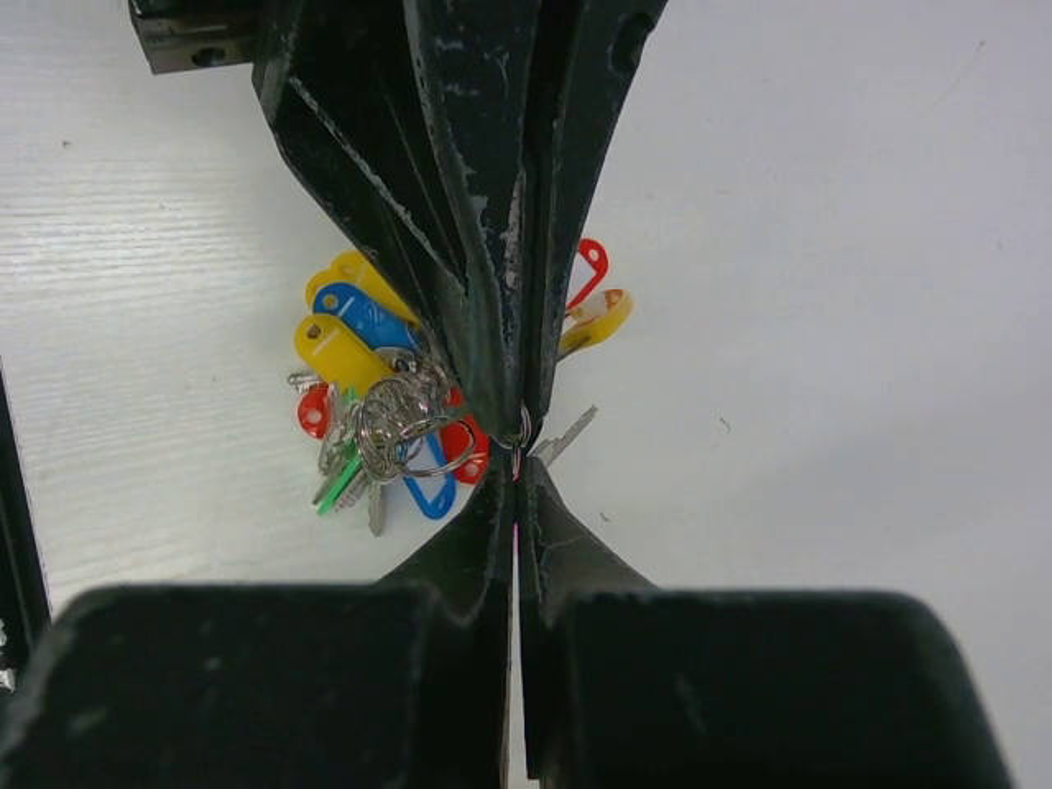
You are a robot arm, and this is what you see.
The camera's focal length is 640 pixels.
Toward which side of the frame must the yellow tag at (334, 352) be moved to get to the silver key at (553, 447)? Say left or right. right
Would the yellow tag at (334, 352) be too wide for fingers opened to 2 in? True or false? false
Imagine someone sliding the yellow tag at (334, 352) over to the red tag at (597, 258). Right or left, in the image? right
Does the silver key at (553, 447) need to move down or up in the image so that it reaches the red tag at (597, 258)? up
